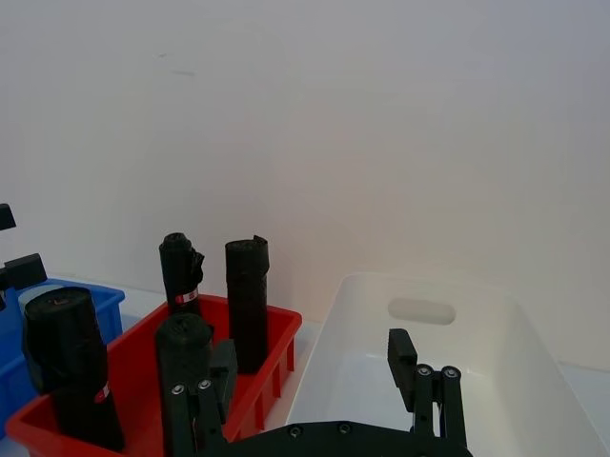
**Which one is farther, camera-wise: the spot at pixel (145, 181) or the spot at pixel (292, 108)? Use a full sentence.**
Given the spot at pixel (145, 181) and the spot at pixel (292, 108), the farther one from the lens is the spot at pixel (145, 181).

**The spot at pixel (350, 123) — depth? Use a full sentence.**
From where the picture was taken, the spot at pixel (350, 123) is about 465 millimetres away.

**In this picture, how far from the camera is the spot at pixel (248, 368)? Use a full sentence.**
From where the picture was taken, the spot at pixel (248, 368) is about 444 millimetres away.

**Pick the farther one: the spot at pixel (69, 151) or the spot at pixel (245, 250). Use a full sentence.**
In this photo, of the spot at pixel (69, 151) and the spot at pixel (245, 250), the more distant one is the spot at pixel (69, 151).

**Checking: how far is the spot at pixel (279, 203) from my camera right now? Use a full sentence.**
The range from the camera to the spot at pixel (279, 203) is 527 millimetres.

